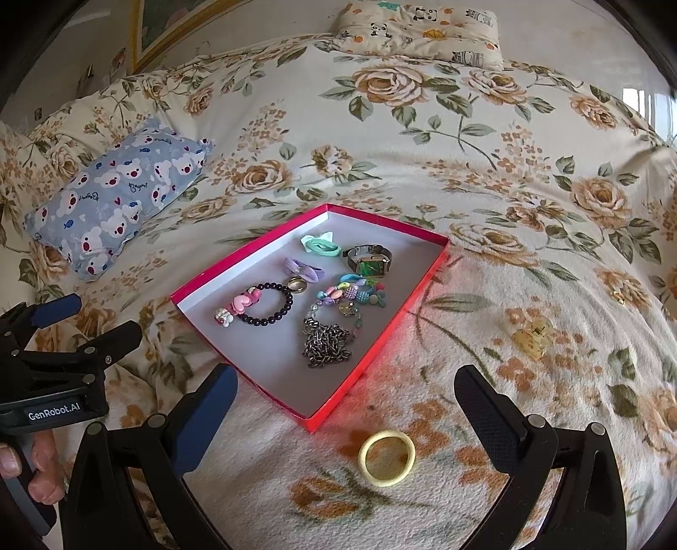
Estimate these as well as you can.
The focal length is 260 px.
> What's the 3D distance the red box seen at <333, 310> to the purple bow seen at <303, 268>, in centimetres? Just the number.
6.9
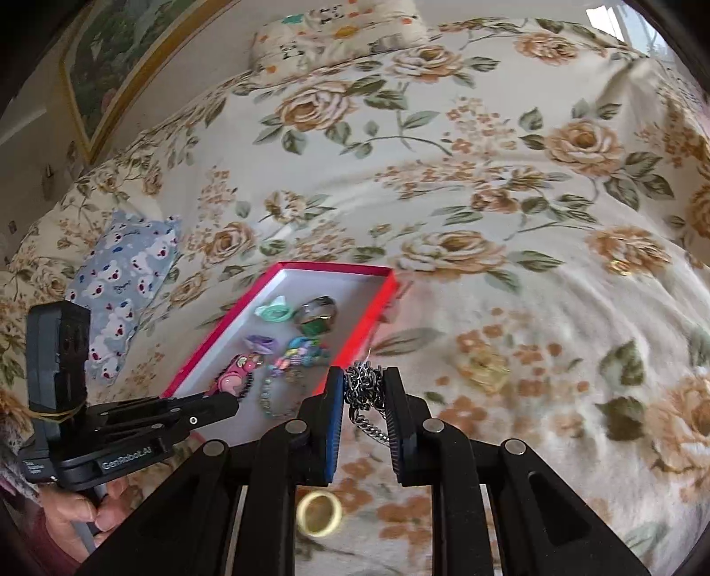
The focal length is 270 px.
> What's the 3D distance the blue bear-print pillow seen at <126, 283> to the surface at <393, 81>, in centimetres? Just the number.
75.6
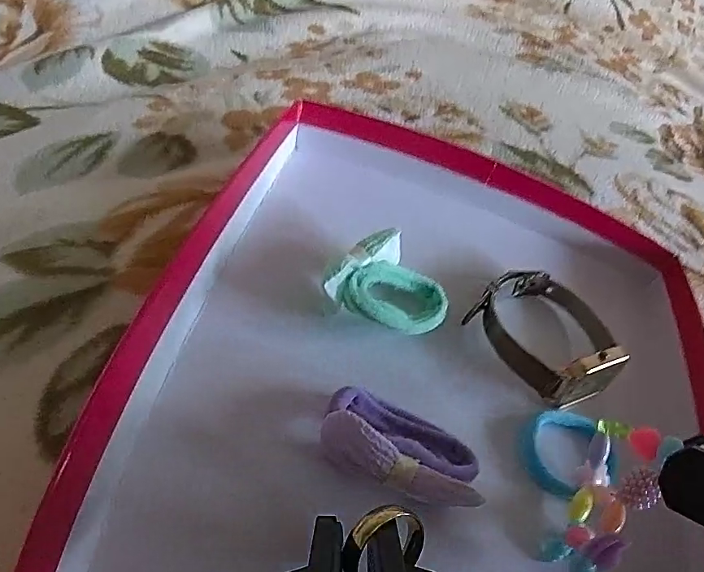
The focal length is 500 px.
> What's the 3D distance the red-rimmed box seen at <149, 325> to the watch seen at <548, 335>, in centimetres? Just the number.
15.3
